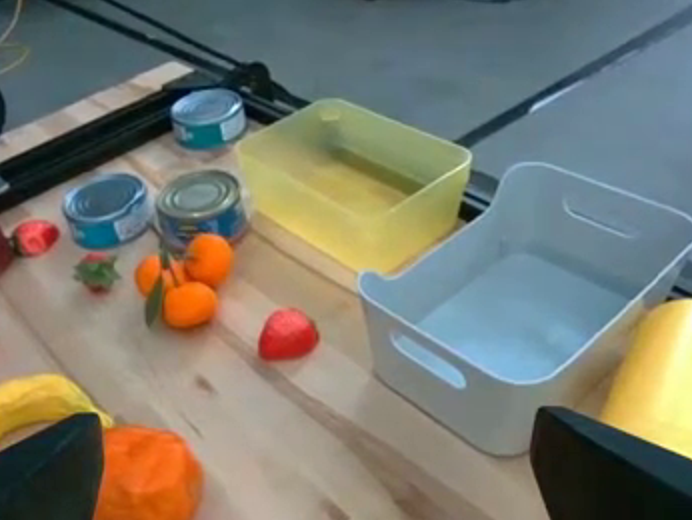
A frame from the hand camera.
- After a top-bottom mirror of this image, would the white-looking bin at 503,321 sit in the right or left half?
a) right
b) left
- a
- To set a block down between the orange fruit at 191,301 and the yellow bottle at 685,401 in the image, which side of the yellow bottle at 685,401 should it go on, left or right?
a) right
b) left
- b
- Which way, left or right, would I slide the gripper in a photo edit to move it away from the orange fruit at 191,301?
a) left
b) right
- b
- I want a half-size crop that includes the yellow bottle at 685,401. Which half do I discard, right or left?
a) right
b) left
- b
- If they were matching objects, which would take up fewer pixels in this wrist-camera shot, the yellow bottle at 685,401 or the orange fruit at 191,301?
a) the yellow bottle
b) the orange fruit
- b
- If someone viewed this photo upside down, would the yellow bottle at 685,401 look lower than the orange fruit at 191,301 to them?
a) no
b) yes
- a
